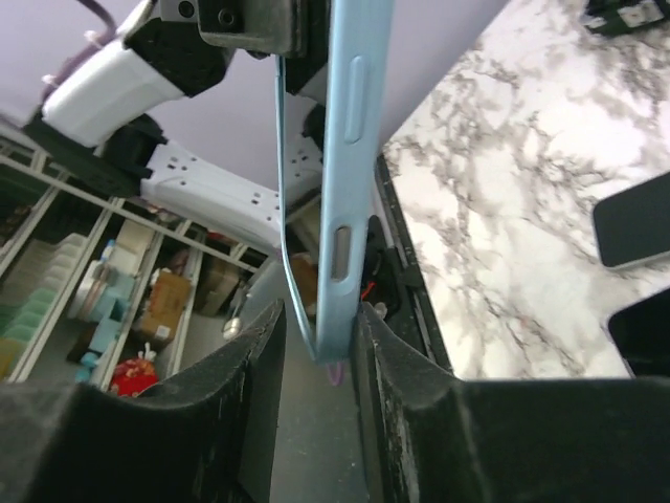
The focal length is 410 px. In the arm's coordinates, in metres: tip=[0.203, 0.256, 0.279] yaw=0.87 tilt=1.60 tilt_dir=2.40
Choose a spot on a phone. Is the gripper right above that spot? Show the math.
Phone: pixel (631, 220)
Going straight down, the gripper lands at: (644, 451)
Error right in the image ≈ 0.073 m (measured in the arm's xy plane; from this camera angle, the point appears left of the landing spot)
Error up in the image ≈ 0.155 m
Image right, in the arm's axes = (cos(yaw), sin(yaw)) = (cos(0.87), sin(0.87)) = (0.645, 0.764)
Image up, in the arm's axes = (-sin(yaw), cos(yaw)) = (-0.764, 0.645)
Move = error right × image right + error up × image up = 0.073 × (0.645, 0.764) + 0.155 × (-0.764, 0.645) = (-0.071, 0.156) m
Target = tip + move = (0.203, 0.256) + (-0.071, 0.156) = (0.132, 0.412) m
Length of the move = √((-0.071)² + 0.156²) = 0.171 m
Lined up (within 0.02 m)? 0.171 ≥ 0.02, so no
